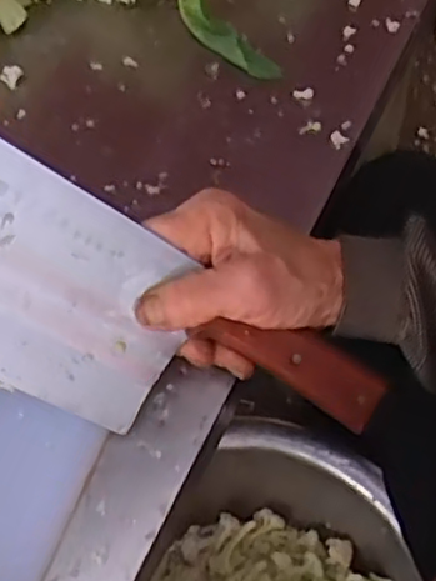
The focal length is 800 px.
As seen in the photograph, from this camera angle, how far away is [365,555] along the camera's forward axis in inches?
33.07

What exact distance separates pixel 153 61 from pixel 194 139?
2.86 inches

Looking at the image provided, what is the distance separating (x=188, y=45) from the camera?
53.2cm

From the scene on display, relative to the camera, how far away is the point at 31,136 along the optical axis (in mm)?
515

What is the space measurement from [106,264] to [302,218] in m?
0.15

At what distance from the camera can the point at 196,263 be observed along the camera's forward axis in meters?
0.39

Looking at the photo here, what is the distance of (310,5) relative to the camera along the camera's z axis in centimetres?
54.2

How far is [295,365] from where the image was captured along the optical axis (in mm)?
399

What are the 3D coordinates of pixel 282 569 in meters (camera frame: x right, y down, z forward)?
(0.068, 0.284, 0.836)

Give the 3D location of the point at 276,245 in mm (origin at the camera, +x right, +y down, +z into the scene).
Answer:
(28, -22, 378)

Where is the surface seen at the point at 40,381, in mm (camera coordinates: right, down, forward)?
(-81, 41, 383)

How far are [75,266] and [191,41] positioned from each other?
0.23 meters

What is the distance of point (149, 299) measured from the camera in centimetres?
38.0

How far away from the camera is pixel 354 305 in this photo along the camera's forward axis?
0.40 metres

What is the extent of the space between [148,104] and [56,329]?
19.6cm

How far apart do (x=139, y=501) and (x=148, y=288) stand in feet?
0.34

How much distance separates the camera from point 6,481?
0.40m
